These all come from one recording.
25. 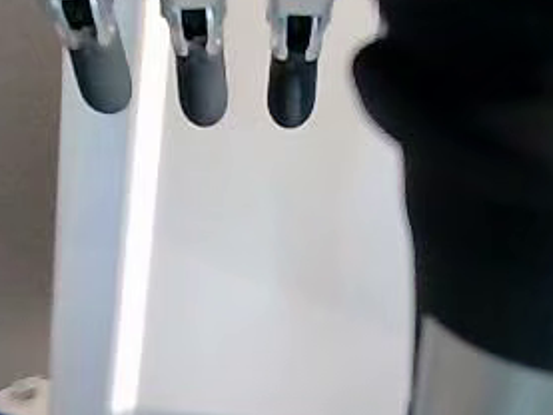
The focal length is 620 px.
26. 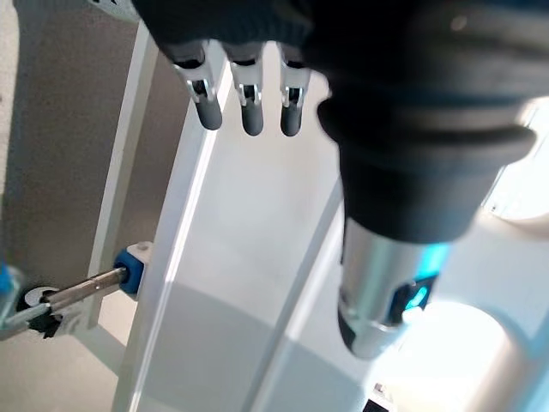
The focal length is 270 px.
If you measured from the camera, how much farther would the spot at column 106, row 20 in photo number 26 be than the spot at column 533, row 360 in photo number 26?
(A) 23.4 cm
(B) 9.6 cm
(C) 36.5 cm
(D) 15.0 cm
C
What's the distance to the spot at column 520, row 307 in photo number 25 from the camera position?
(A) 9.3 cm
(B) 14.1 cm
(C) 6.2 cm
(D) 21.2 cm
C
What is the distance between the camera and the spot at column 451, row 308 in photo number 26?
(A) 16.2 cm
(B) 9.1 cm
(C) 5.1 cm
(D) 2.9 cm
A
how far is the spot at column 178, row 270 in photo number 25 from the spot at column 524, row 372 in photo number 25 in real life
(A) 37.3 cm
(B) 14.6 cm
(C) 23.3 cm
B
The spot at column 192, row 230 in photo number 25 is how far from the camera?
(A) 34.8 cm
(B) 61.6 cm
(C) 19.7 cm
C
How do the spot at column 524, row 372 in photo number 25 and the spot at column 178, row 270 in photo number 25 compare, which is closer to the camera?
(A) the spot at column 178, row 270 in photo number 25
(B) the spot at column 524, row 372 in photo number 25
B
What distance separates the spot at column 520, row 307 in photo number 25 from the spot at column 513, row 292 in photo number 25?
0.2 cm
